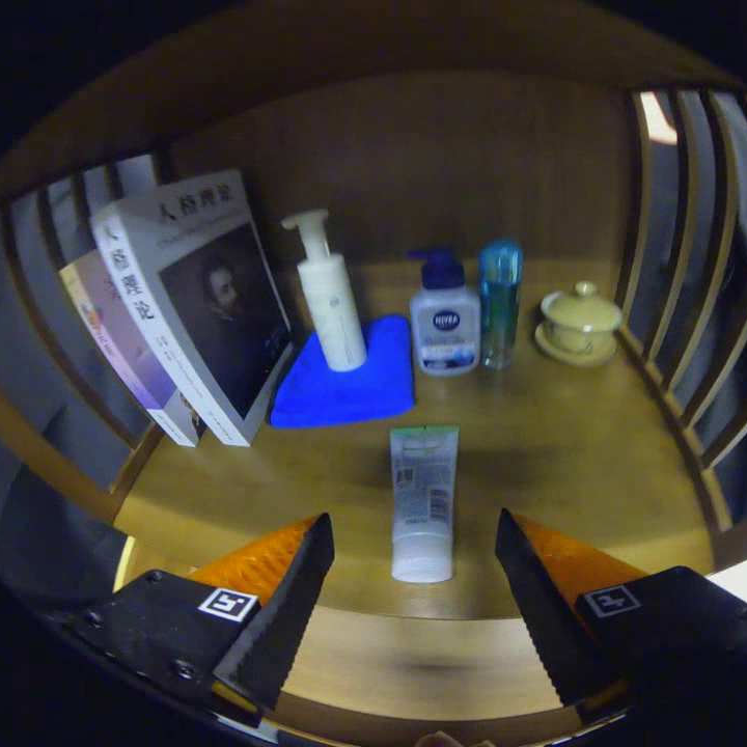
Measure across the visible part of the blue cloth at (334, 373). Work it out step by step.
Actual size ≈ 12.8 cm
Edge pixels: (282, 381), (411, 363)
Apparent size = √((411 - 282)² + (381 - 363)²) = 130 px
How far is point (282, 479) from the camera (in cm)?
25.6
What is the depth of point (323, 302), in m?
0.283
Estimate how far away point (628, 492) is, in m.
0.212
